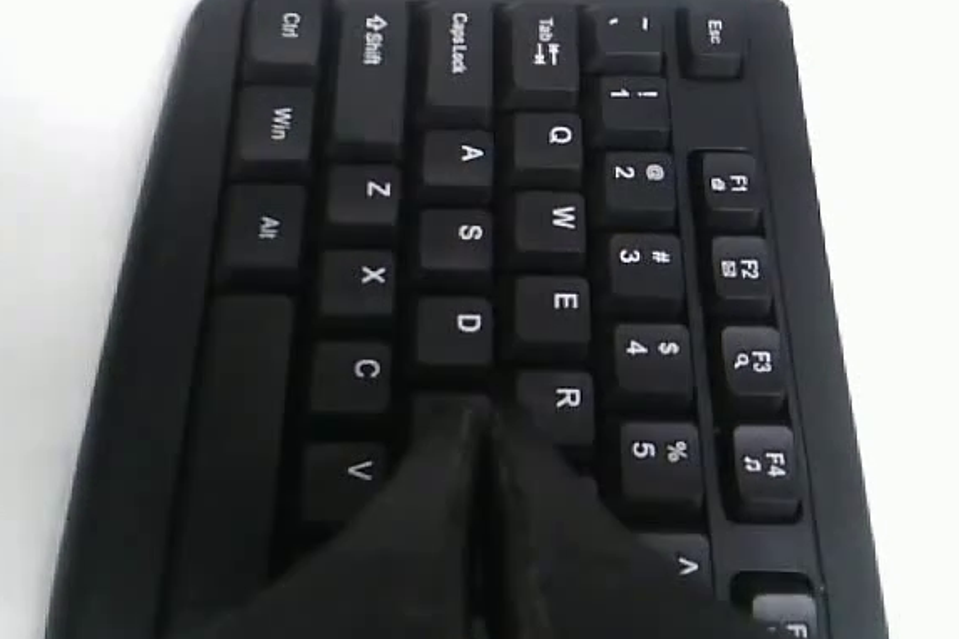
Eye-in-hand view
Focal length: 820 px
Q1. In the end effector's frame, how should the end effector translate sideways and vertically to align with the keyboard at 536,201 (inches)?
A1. right by 0.5 in, then up by 1.1 in

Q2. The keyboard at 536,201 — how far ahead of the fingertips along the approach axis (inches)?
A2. 2.4 in

